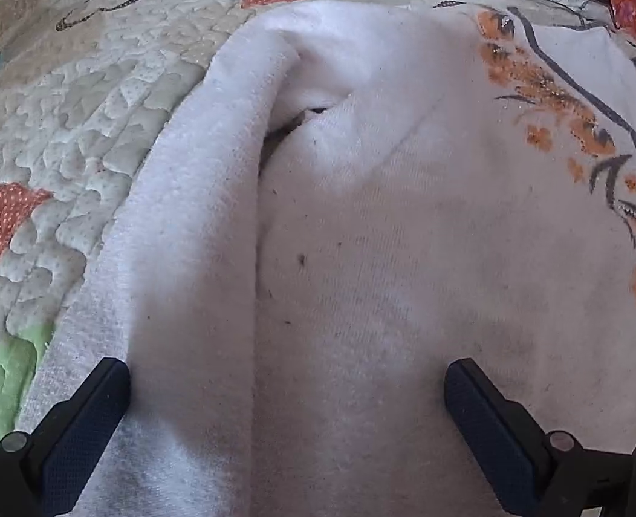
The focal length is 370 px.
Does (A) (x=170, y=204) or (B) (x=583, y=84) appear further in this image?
(B) (x=583, y=84)

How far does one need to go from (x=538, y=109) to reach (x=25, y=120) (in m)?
0.340

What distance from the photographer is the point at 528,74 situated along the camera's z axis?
205mm

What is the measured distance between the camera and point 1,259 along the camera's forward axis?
0.125 meters

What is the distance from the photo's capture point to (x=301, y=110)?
166mm

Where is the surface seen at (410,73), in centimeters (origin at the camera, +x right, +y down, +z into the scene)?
(5.2, -9.9, 18.0)

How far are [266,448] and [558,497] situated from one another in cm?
8.1

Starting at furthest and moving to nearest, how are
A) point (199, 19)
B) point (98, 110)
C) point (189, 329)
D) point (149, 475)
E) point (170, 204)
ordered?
point (199, 19), point (98, 110), point (170, 204), point (189, 329), point (149, 475)

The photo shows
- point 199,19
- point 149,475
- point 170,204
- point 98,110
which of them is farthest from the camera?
point 199,19

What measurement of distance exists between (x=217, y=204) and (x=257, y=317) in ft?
0.135

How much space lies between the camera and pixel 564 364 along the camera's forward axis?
0.368 ft

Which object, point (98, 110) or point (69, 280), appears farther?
point (98, 110)

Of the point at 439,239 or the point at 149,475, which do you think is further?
the point at 439,239

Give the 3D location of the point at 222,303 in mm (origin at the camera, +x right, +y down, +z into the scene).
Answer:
(-29, 14, 111)

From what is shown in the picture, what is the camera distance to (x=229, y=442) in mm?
89

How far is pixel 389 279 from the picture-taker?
13.5 cm

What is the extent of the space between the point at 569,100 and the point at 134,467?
0.967ft

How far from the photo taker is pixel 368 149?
158 millimetres

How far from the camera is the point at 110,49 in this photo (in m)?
0.227

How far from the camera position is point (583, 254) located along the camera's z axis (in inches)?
5.37

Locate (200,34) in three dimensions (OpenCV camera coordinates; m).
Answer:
(-0.083, -0.164, 0.228)

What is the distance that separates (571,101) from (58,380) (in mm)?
314

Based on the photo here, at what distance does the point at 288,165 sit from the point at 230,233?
46 mm
